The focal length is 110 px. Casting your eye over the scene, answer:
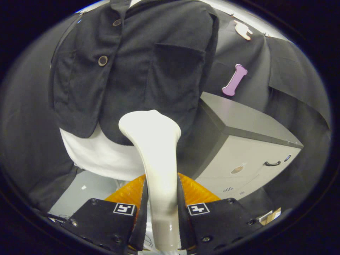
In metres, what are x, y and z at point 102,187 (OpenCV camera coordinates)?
(-0.676, 0.695, 0.847)

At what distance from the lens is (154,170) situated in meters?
0.114

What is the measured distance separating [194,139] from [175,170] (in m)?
0.151

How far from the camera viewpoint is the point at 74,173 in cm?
82.9

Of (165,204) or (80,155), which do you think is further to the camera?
(80,155)

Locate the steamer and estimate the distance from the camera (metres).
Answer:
(155,155), 0.124 metres

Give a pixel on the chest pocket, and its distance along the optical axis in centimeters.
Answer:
(175,65), 17.5 centimeters

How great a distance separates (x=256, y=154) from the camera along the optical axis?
19.2 cm

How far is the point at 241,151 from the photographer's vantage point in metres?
0.184

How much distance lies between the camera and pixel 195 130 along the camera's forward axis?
26.7cm

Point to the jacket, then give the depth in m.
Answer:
(133, 67), 0.166 m

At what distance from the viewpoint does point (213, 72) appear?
620mm

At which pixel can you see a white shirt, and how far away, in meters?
(97,155), 0.243 meters

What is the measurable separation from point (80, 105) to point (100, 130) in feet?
0.251

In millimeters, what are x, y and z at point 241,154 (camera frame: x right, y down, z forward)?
(145, 62, 191)

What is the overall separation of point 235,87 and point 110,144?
0.874 meters

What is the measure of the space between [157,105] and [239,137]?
0.158m

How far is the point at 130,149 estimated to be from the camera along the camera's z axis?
0.791 feet

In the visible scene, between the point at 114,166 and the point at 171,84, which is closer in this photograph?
the point at 171,84

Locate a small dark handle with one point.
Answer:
[272, 164]

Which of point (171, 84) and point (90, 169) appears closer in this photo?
point (171, 84)

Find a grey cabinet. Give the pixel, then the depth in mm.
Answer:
(254, 148), 181 mm

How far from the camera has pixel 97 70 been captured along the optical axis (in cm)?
15.5
